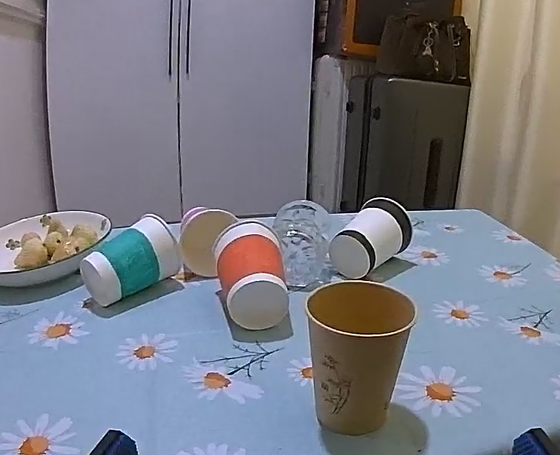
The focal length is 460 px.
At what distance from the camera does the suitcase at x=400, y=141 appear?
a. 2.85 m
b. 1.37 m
b
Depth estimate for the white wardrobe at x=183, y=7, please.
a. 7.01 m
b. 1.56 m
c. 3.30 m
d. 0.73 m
b
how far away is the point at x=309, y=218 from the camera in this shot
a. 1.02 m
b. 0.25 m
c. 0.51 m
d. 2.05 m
c
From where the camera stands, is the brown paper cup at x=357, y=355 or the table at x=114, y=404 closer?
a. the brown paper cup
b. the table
a
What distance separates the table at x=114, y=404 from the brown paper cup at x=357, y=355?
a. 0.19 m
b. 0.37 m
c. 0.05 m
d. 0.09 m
a
